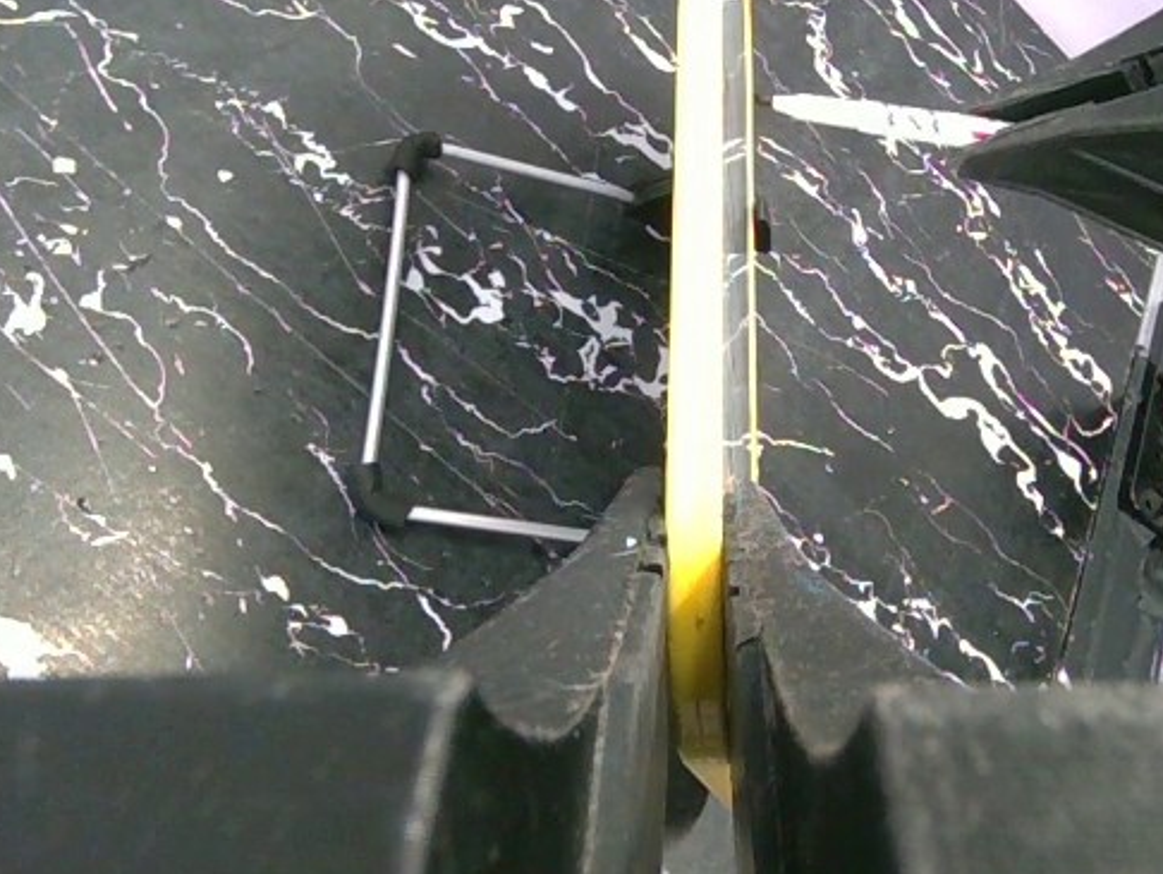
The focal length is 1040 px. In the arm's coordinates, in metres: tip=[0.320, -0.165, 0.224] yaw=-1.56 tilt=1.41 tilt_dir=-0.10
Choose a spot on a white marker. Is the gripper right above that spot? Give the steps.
White marker: at (936, 128)
Spot straight below the gripper: (298, 716)
Offset right in the picture ≈ 0.127 m
Offset up in the picture ≈ 0.172 m
Picture right, in the arm's axes = (cos(yaw), sin(yaw)) = (cos(-1.56), sin(-1.56)) = (0.011, -1.000)
Picture up, in the arm's axes = (-sin(yaw), cos(yaw)) = (1.000, 0.011)
Move = offset right × picture right + offset up × picture up = 0.127 × (0.011, -1.000) + 0.172 × (1.000, 0.011) = (0.173, -0.125) m
Goal = tip + move = (0.320, -0.165) + (0.173, -0.125) = (0.493, -0.290) m
Distance to move = √(0.173² + (-0.125)²) = 0.213 m
Lined up (within 0.02 m)? 0.213 ≥ 0.02, so no
